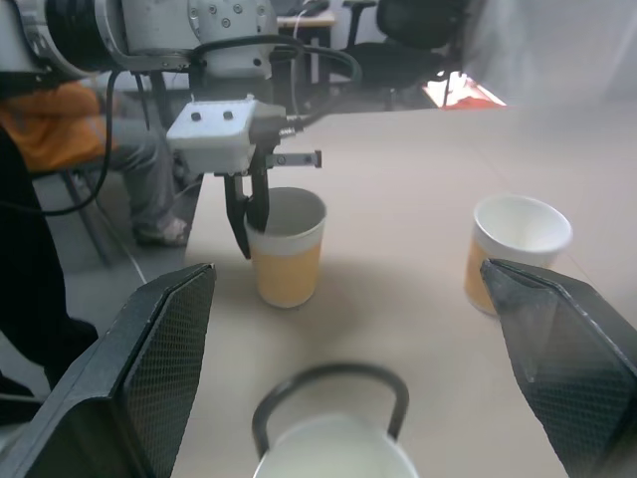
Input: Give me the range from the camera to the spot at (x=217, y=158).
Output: Roughly 23.5cm.
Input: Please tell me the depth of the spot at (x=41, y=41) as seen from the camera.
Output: Roughly 26.8cm.
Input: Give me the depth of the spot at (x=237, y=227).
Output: Roughly 32.4cm.
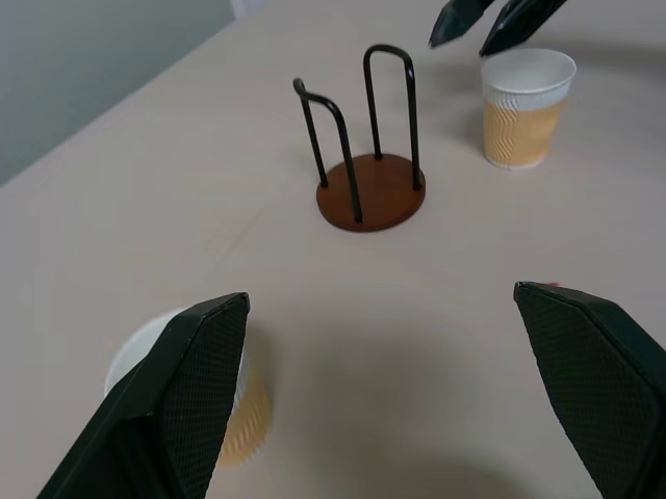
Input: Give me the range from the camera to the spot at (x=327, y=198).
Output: Roughly 37.1cm.
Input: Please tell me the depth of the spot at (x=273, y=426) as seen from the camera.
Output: Roughly 26.2cm.
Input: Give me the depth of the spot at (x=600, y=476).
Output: Roughly 7.2cm.
